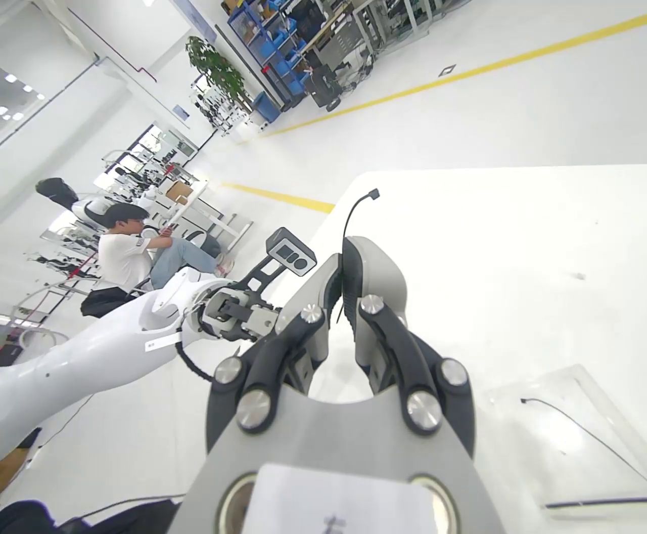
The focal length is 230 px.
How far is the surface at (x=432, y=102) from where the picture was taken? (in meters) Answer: 2.02
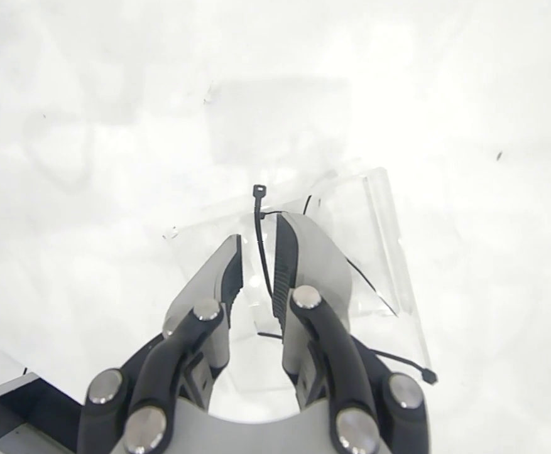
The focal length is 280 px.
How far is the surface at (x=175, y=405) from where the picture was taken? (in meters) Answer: 0.06
